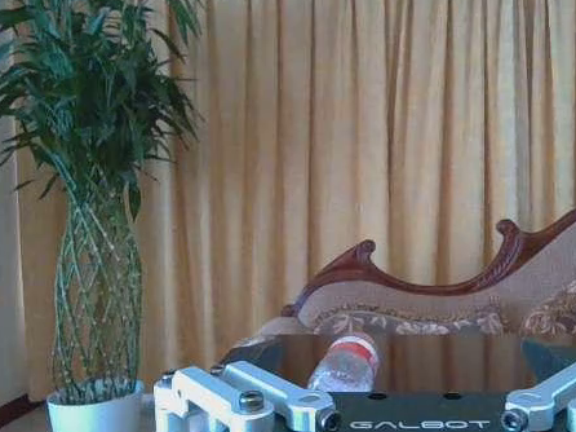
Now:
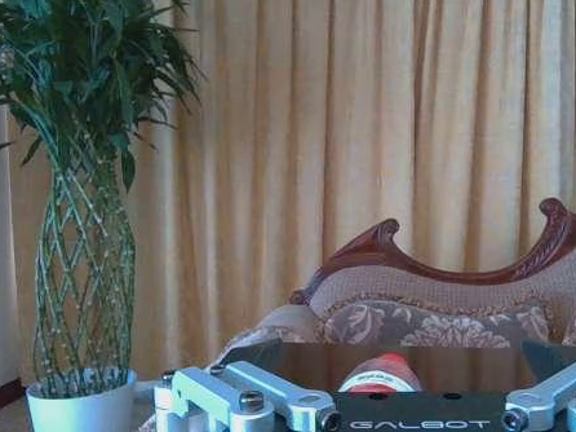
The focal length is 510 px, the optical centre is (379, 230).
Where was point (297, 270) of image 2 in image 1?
[285, 287]
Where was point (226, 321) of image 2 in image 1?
[221, 334]
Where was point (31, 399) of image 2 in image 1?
[51, 406]
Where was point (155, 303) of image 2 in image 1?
[155, 320]
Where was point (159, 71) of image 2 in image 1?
[161, 114]
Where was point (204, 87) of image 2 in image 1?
[200, 126]
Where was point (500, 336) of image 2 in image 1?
[466, 340]
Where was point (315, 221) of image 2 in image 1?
[301, 243]
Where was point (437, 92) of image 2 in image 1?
[407, 126]
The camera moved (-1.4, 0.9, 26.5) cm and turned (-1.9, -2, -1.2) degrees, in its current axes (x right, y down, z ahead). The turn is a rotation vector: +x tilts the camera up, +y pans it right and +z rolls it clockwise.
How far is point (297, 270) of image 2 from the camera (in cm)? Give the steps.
Match in image 1: (285, 287)
Lens distortion: small
With the camera's turn undone = (285, 287) rotated by (1.9, 2, 1.2) degrees = (303, 268)
Disparity in x = 303 - 297 = 6 px, too small to triangulate
Depth by eye ≈ 234.9 cm
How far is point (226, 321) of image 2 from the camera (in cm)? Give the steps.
Match in image 1: (221, 334)
Lens distortion: small
With the camera's turn undone = (221, 334) rotated by (1.9, 2, 1.2) degrees = (239, 312)
Disparity in x = 239 - 226 = 13 px
Pixels from centre = 239 - 379 = -140 px
Depth = (focal length * move right - pixels from centre * move ahead) / disparity = (510 * (-1.4) - (-140) * 26.5) / 13 = (-714 - (-3710)) / 13 = 2996 / 13 = 230.5 cm
